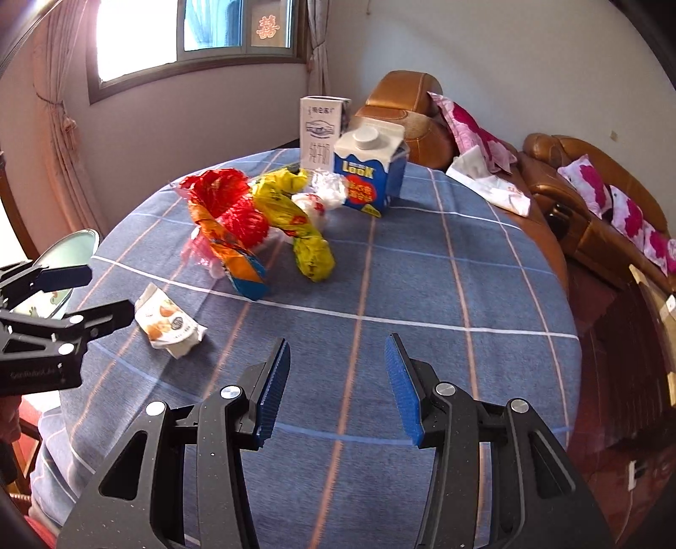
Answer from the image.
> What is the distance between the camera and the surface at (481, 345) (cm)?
Depth: 17.8 centimeters.
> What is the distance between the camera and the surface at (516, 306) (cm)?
Depth: 20.4 centimeters.
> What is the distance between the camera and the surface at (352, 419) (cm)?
Depth: 14.2 centimeters.
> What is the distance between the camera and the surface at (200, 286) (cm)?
Depth: 21.5 centimeters.
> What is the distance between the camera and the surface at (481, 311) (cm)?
Depth: 20.2 centimeters.
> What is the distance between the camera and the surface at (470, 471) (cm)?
Depth: 3.9 centimeters.
